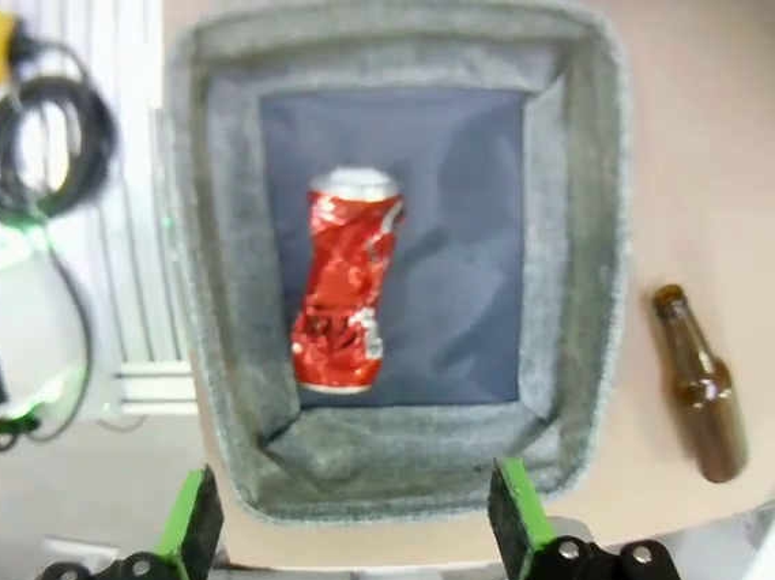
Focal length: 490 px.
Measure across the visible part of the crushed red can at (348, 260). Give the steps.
True size ≈ 12.5 cm
Endpoints: (332, 392), (361, 168)
Apparent size = √((361 - 332)² + (392 - 168)²) = 226 px
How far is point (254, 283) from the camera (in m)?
0.308
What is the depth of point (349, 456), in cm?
33.4
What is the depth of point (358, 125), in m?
0.275
